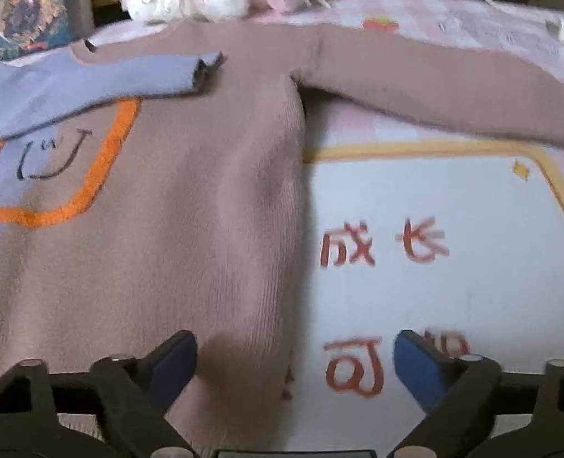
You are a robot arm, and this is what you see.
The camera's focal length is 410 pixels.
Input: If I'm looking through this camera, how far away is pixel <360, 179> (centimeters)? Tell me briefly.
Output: Measured from the camera, pixel <360, 179> is 22.5 centimeters away.
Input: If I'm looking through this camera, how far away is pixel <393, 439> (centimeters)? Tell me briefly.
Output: Measured from the camera, pixel <393, 439> is 13.6 centimeters away.
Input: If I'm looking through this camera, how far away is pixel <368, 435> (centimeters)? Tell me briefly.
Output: Measured from the camera, pixel <368, 435> is 13.8 centimeters away.
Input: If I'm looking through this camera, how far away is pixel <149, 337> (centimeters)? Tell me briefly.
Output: Measured from the camera, pixel <149, 337> is 16.8 centimeters away.
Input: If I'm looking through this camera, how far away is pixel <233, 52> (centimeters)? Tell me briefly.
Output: Measured from the camera, pixel <233, 52> is 32.7 centimeters away.
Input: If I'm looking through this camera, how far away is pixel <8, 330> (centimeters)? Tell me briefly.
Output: Measured from the camera, pixel <8, 330> is 17.5 centimeters away.
